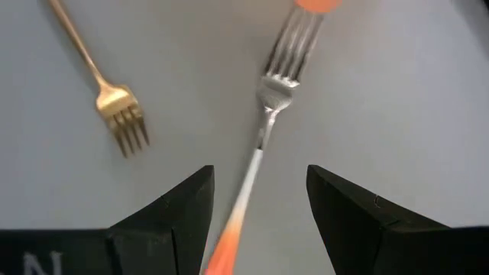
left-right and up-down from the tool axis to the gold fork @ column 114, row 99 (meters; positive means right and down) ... [-0.10, -0.02]
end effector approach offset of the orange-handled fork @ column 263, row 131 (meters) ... 0.07
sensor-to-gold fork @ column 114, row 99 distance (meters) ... 0.17
